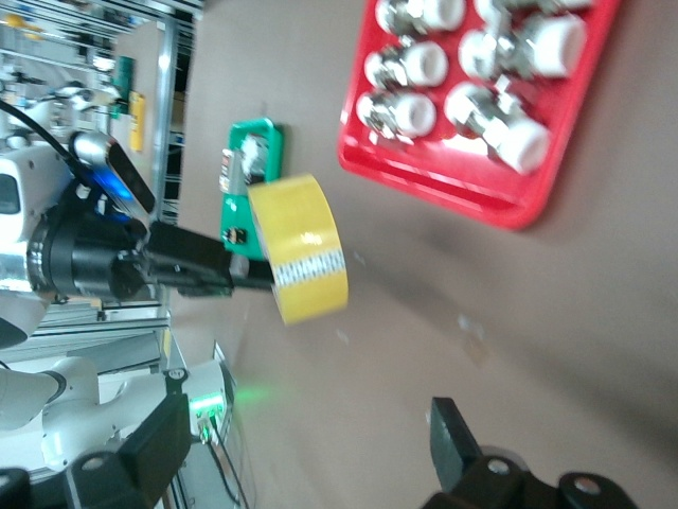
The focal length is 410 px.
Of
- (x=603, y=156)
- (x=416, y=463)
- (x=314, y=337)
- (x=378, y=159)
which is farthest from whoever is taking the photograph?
(x=314, y=337)

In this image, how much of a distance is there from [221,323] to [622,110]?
1.032 metres

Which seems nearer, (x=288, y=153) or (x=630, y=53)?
(x=630, y=53)

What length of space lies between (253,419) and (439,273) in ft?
2.176

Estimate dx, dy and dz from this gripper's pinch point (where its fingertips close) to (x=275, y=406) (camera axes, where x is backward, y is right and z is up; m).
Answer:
(-0.675, -0.124, -0.249)

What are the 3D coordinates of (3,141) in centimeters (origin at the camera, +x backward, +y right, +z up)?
(-32.5, -27.0, 9.2)

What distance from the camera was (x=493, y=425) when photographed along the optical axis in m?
0.411

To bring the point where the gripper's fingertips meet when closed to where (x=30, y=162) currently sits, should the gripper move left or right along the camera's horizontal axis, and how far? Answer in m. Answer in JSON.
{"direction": "left", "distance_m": 0.240}

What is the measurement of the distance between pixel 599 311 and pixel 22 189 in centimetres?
46.9

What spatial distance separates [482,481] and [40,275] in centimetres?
37.1

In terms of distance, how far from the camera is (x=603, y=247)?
327 mm

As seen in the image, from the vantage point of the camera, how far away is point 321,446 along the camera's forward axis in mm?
688

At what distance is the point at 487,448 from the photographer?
414 mm

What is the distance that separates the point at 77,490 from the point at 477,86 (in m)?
0.416

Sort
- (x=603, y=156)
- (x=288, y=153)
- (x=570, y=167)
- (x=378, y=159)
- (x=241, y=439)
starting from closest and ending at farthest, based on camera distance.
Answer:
(x=603, y=156), (x=570, y=167), (x=378, y=159), (x=288, y=153), (x=241, y=439)

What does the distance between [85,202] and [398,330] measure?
1.231 feet

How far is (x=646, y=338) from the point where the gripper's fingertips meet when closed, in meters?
0.275

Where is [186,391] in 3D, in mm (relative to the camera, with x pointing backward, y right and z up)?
(-1042, -395, -346)

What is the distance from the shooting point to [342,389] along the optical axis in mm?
637

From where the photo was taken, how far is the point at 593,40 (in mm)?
306

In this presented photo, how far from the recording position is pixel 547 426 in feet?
1.195

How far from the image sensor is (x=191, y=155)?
1434 millimetres

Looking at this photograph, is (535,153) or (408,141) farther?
(408,141)

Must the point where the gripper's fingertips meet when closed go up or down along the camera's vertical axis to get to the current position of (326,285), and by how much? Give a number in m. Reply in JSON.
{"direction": "up", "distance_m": 0.036}

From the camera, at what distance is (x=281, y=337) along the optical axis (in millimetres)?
822

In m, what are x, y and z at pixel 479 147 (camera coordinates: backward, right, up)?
(-0.422, 0.142, 0.112)
